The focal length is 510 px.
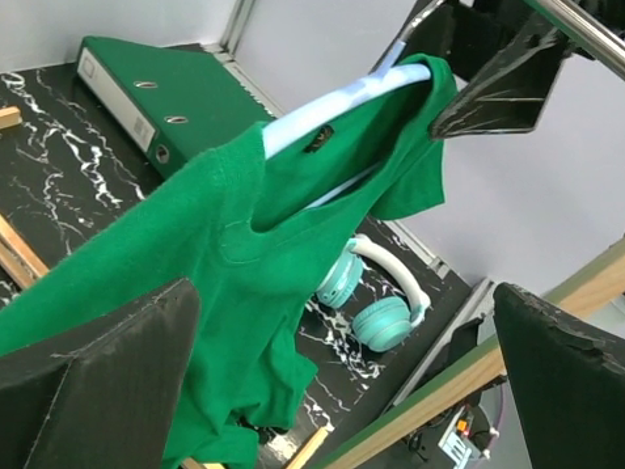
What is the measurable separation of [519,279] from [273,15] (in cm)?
71.5

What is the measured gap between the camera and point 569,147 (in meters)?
0.791

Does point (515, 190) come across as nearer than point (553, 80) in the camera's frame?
No

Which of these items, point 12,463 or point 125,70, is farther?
point 125,70

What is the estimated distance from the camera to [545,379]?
0.357ft

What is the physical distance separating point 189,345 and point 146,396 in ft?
0.099

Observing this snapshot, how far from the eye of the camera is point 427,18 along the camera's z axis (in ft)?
1.088

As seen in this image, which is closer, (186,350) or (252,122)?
(186,350)

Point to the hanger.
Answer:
(332, 110)

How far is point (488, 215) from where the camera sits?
92.7cm

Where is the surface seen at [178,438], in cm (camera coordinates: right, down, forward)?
(-12.2, 18.8, 48.7)

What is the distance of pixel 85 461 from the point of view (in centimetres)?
8.8

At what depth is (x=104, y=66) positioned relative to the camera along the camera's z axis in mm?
786

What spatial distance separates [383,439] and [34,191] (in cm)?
56.3

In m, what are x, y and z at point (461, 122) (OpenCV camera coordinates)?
(0.091, -0.069, 0.304)

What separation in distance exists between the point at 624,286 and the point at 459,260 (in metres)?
0.814

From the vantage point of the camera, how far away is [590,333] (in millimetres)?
98

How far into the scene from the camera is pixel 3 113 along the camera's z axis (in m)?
0.717
